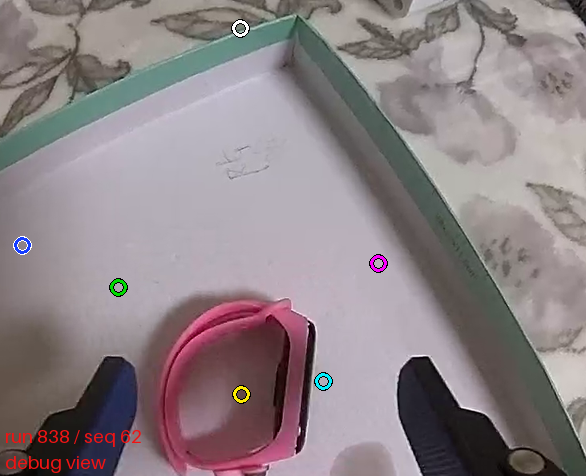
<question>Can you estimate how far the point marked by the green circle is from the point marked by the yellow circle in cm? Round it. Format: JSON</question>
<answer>{"answer_cm": 6}</answer>
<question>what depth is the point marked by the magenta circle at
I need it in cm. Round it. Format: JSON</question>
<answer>{"answer_cm": 19}</answer>
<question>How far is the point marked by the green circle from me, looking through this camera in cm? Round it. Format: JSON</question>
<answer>{"answer_cm": 18}</answer>
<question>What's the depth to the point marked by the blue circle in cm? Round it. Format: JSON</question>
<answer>{"answer_cm": 18}</answer>
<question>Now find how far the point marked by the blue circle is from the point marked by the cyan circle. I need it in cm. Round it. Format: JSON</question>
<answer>{"answer_cm": 13}</answer>
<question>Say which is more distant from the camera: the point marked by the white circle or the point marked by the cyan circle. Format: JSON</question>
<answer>{"answer": "point marked by the white circle"}</answer>
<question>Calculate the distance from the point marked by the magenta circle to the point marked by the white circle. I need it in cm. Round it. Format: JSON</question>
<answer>{"answer_cm": 13}</answer>
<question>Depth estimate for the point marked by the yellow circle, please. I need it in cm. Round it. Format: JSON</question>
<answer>{"answer_cm": 17}</answer>
